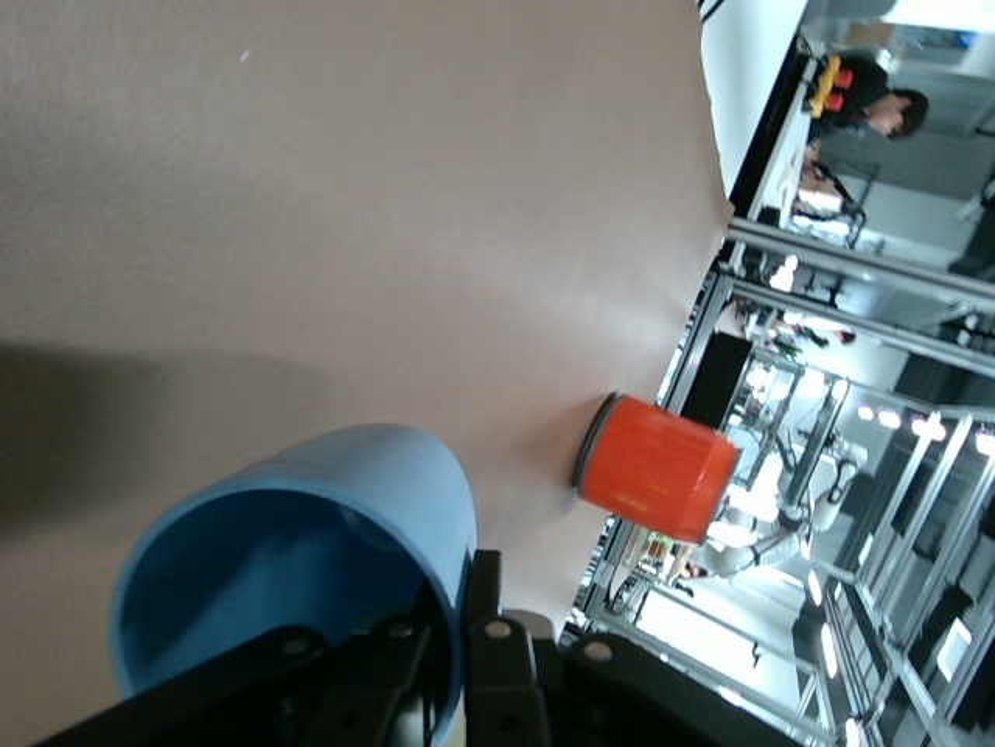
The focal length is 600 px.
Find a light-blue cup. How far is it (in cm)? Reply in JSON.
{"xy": [327, 537], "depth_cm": 20.6}
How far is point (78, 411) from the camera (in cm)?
20.6
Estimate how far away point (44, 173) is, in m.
0.17
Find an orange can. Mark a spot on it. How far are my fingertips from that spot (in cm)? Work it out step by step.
Where the fingertips would meet: at (464, 608), depth ~ 16.4 cm
Orange can: at (655, 467), depth ~ 86.7 cm
Forward = object depth - fingertip depth = 86.7 - 16.4 = 70.3 cm
Right of the fingertips ~ 23.0 cm
Down from the fingertips ~ 6.4 cm
Straight-line distance = sqrt(forward**2 + right**2 + down**2) = sqrt(70.3**2 + 23.0**2 + 6.4**2) = 74.2 cm
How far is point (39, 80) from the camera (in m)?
0.16
